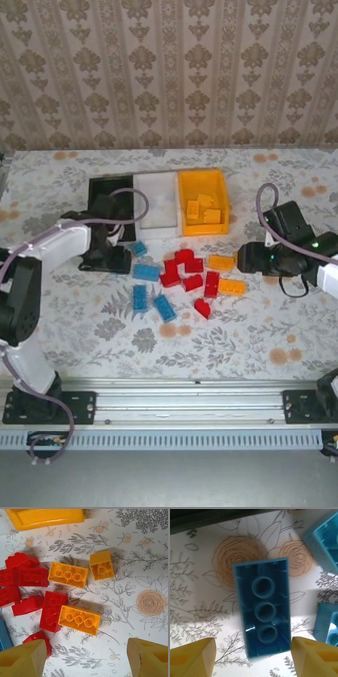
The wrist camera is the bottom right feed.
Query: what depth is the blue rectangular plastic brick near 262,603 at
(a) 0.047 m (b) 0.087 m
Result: (b) 0.087 m
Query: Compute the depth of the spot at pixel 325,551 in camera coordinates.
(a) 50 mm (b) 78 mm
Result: (b) 78 mm
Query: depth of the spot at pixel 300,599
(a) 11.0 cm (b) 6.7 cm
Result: (a) 11.0 cm
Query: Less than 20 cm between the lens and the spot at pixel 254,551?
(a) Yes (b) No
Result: (a) Yes
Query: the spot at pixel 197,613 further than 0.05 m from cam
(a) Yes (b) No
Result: (a) Yes
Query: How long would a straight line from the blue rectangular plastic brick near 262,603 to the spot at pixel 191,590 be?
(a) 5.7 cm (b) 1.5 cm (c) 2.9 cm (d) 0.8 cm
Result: (a) 5.7 cm
